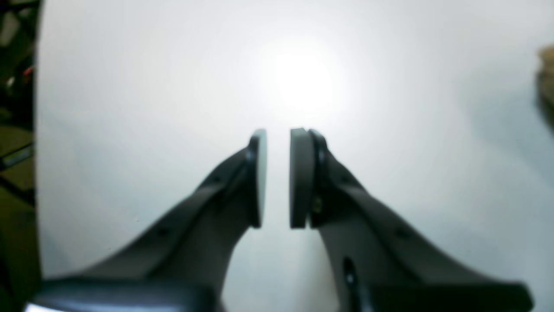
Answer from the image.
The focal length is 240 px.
Report the depth value at pixel (83, 151). I need it in m. Round it. 0.30m
Report the depth value at pixel (296, 289). I need it in m. Round it. 0.18m
Report the depth value at pixel (233, 33). I need it in m. Round it. 0.23m
Report the depth value at pixel (108, 147). I need it in m. Round it. 0.28m
